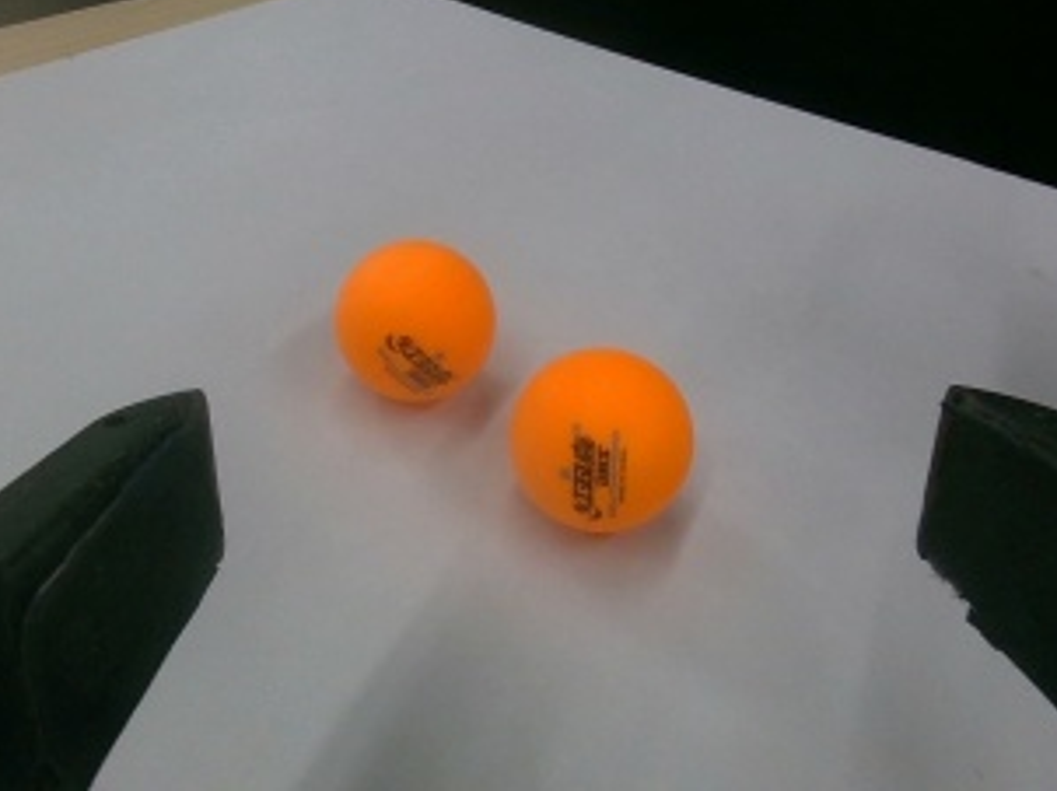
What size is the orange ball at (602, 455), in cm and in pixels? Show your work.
Physical span ≈ 3.7 cm
Endpoints: (602, 351), (602, 530)
Span in pixels = 530 - 351 = 179 px
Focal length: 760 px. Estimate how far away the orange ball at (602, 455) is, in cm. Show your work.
Depth = focal length × physical span / span in pixels = 760 × 3.7 / 179 = 15.7 cm
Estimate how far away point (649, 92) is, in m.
0.363
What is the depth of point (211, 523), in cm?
8.4
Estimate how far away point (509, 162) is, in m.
0.300
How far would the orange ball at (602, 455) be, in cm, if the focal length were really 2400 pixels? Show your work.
Depth = focal length × physical span / span in pixels = 2400 × 3.7 / 179 = 49.6 cm
